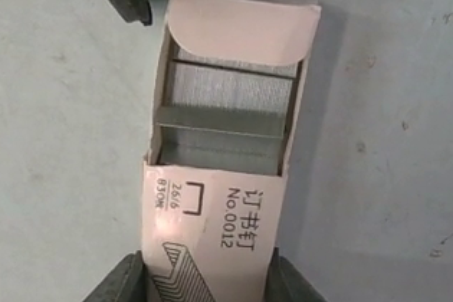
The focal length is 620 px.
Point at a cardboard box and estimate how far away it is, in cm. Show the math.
Location: (238, 40)
Edges: (143, 189), (280, 209)
Size in the image = √((280 - 143)² + (209 - 189)²) = 138 px
Actual size ≈ 2.9 cm
Depth = focal length · actual size / size in the image = 620 · 2.9 / 138 = 13.0 cm
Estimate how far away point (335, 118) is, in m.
0.141
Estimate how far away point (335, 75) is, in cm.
13.7
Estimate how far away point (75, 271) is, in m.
0.158
